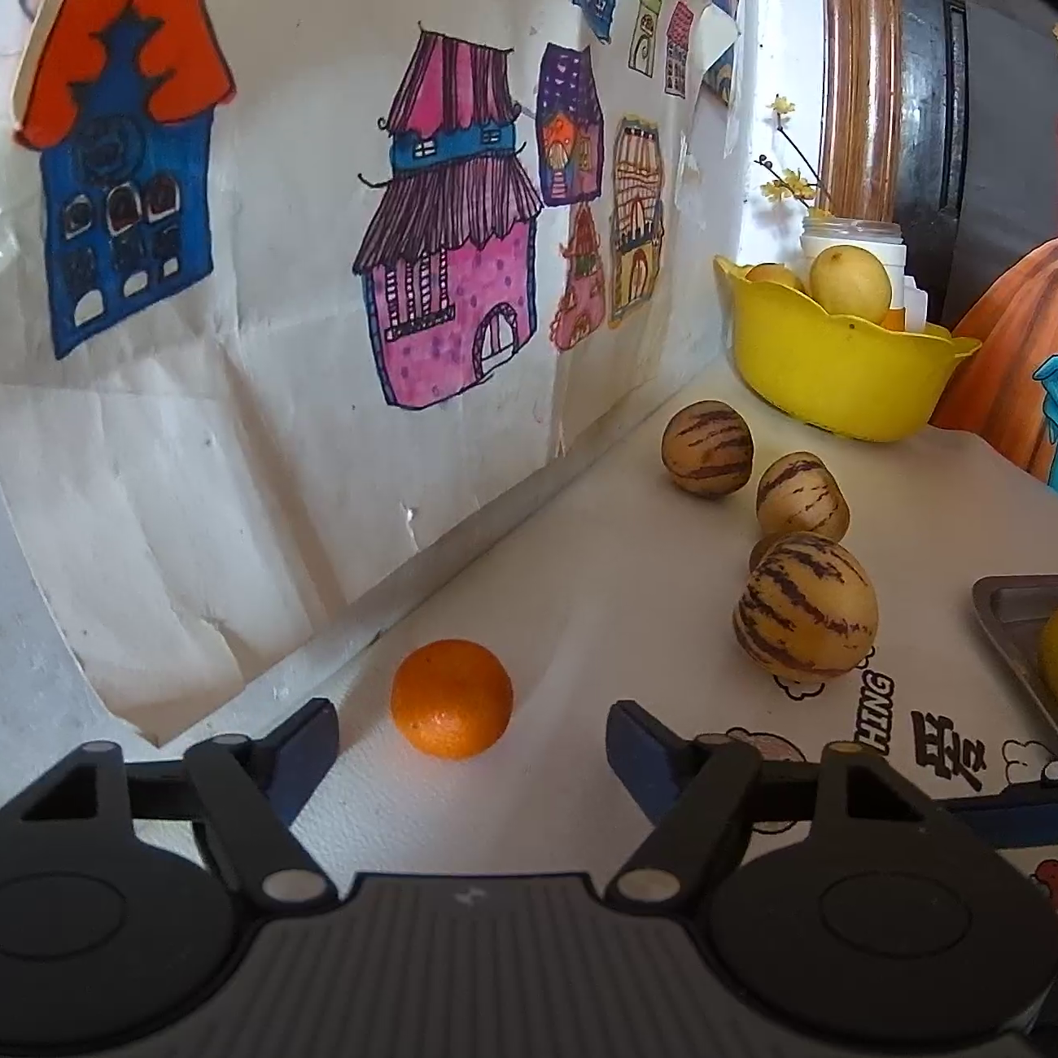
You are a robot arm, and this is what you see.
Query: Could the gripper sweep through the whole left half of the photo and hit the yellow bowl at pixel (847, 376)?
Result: No.
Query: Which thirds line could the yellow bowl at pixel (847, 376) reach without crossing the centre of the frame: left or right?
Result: Right.
